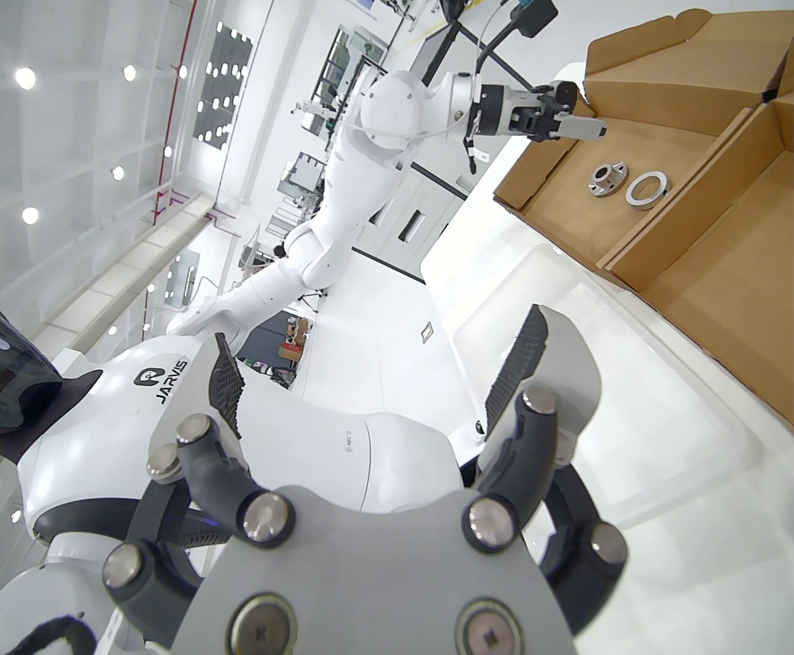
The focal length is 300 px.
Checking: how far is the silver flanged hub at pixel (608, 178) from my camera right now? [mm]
414 mm
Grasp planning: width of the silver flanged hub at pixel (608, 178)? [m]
0.06 m
